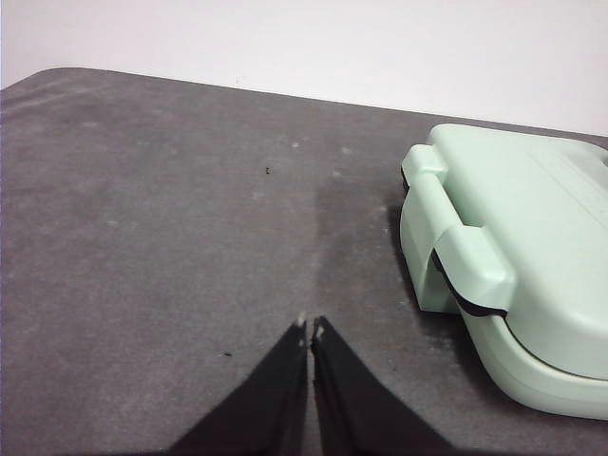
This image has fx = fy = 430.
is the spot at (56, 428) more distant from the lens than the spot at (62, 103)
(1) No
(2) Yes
1

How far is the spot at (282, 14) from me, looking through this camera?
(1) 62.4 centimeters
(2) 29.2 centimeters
1

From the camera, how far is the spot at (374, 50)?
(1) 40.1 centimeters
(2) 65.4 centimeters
2

